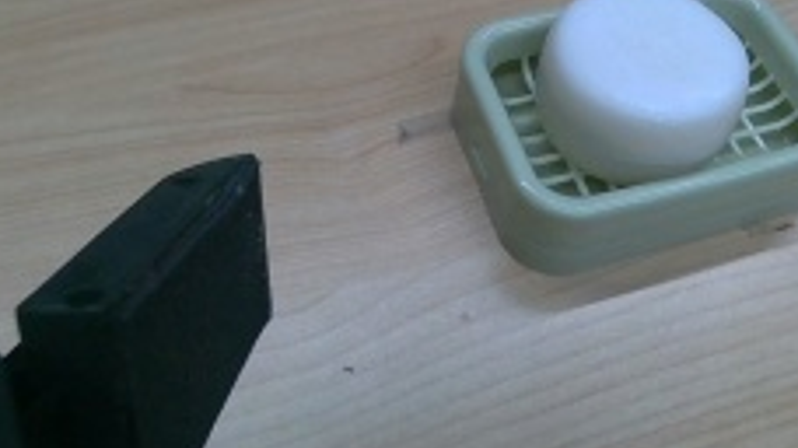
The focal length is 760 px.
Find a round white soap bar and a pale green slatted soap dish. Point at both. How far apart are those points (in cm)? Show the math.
Round white soap bar: at (642, 82), depth ≈ 22.7 cm
Pale green slatted soap dish: at (495, 145), depth ≈ 23.7 cm
Gap in the image plane ≈ 4.7 cm
Depth gap = 23.7 − 22.7 = 1.0 cm
Straight-line distance = √(gap in the image plane² + depth gap²) = √(4.7² + 1.0²) = 4.8 cm
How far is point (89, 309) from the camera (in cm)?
6.3
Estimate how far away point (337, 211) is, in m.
0.252
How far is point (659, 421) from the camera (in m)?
0.221
